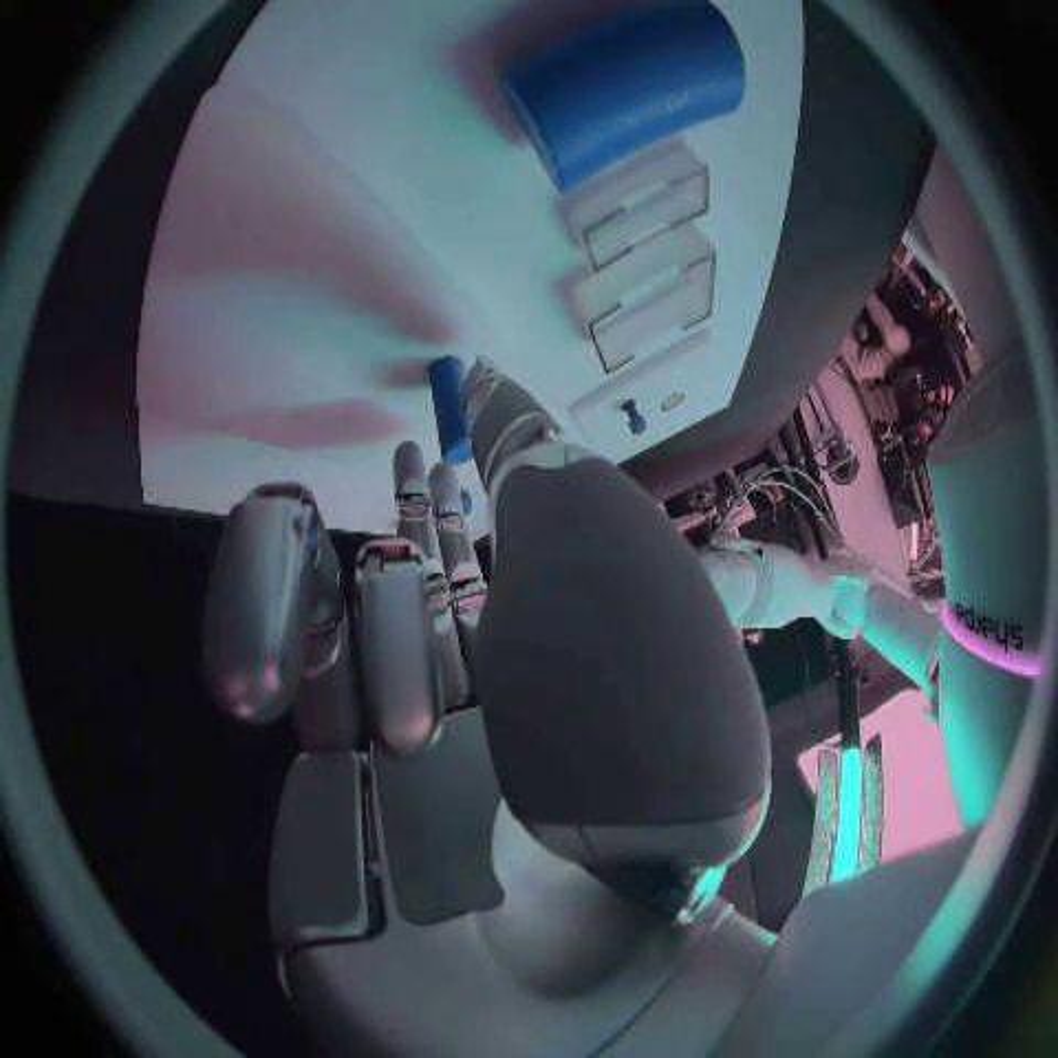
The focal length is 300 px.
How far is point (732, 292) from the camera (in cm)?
12.8
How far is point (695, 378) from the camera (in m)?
0.208
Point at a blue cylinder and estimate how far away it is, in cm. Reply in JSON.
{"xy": [446, 375], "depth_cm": 12.2}
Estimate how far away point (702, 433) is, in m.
0.347
